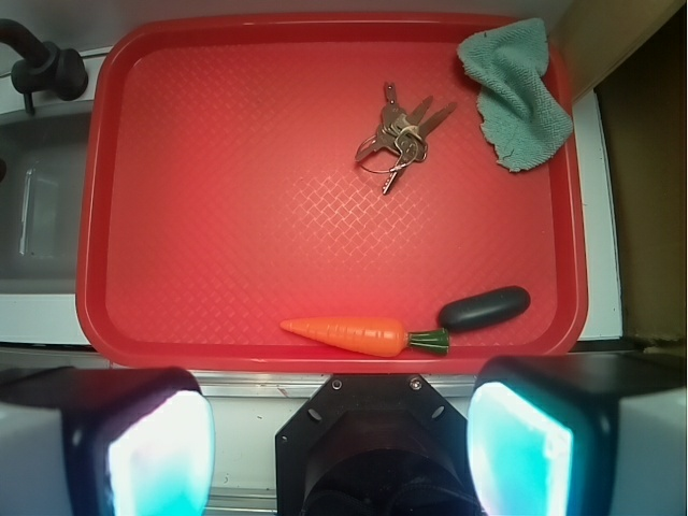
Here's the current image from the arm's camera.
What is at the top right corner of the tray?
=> It is a blue-green cloth.
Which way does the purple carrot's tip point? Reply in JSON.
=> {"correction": "the carrot is orange, not purple", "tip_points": "left"}
So how far away from us is the spot at [608, 160] in this picture? In centimetres, please. Roughly is fine.
=> 29 cm
Tell me how far it is between the blue cloth seen at [518, 96] and the carrot seen at [360, 337]. In centimetres, please. Roughly is fine.
=> 24 cm
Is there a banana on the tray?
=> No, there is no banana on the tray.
So how far away from us is the spot at [84, 244] in this picture? In centimetres, please. Roughly is fine.
=> 30 cm
Report the depth value at the blue cloth seen at [518, 96]. In centimetres, please. Roughly is fine.
=> 29 cm
